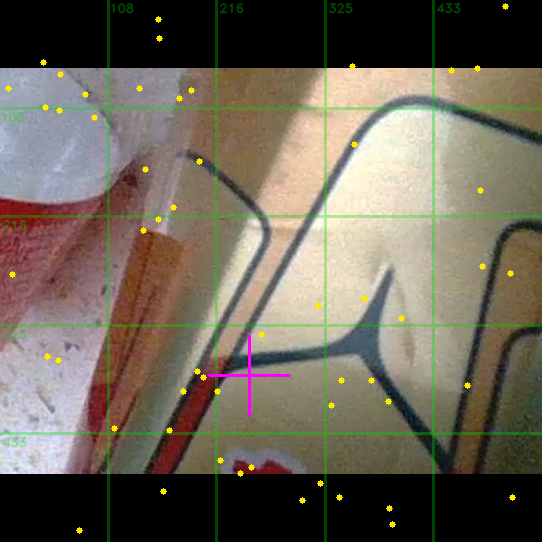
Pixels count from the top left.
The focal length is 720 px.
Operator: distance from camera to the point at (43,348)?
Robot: Approximately 15.2cm.
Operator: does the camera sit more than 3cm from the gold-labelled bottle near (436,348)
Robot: Yes.
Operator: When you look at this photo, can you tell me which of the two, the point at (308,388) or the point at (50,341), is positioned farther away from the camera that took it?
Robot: The point at (50,341).
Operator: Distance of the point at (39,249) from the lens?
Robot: Approximately 11.3cm.
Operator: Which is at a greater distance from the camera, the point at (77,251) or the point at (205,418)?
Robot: The point at (77,251).
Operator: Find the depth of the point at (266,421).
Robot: Approximately 6.3cm.
